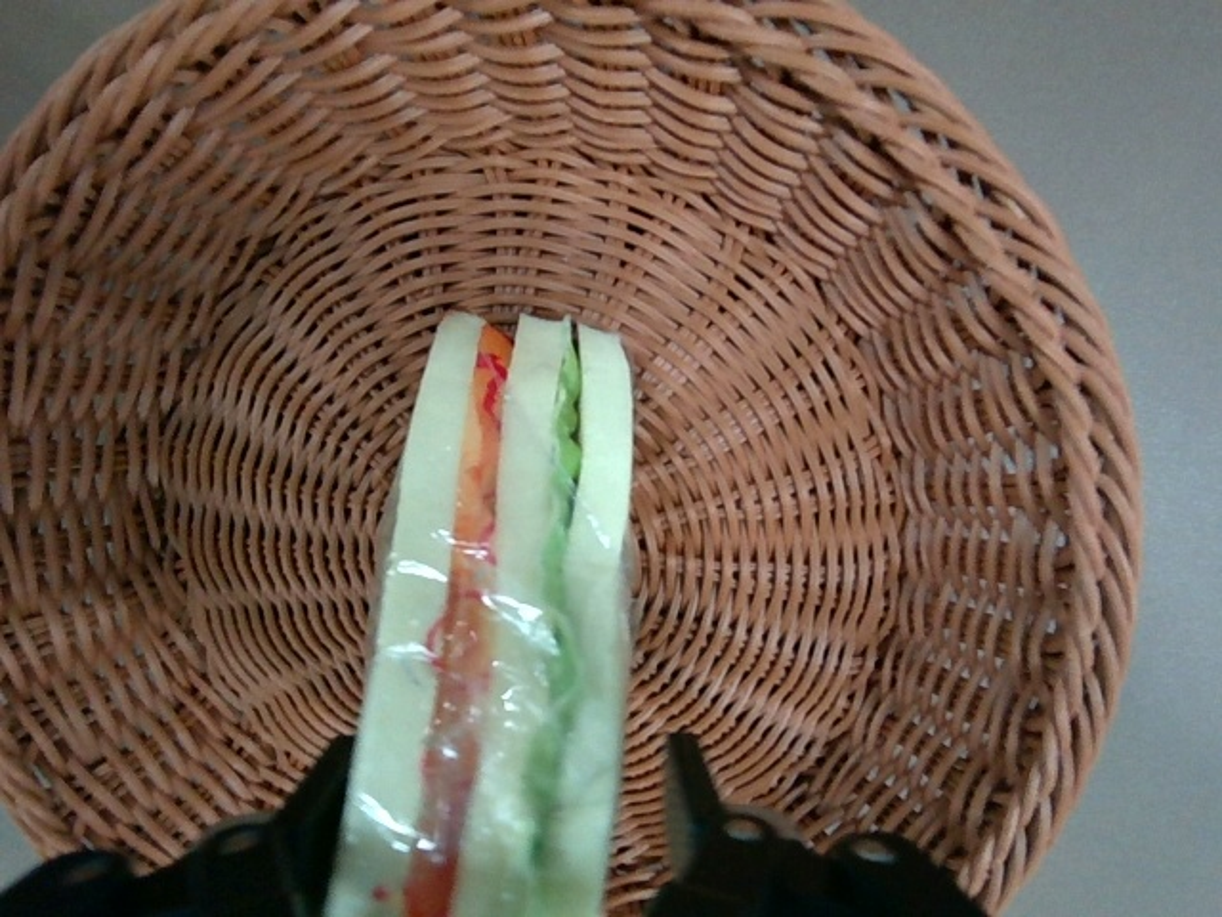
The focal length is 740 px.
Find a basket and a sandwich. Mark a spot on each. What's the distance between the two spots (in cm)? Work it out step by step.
Basket: at (862, 480), depth ≈ 20.3 cm
Sandwich: at (503, 631), depth ≈ 14.0 cm
Offset across the image ≈ 9.3 cm
Depth offset = 20.3 - 14.0 = 6.3 cm
Straight-line distance = √(offset across the image² + depth offset²) = √(9.3² + 6.3²) = 11.2 cm
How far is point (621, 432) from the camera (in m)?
0.17
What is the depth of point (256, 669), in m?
0.23
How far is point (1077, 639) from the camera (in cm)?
16.1
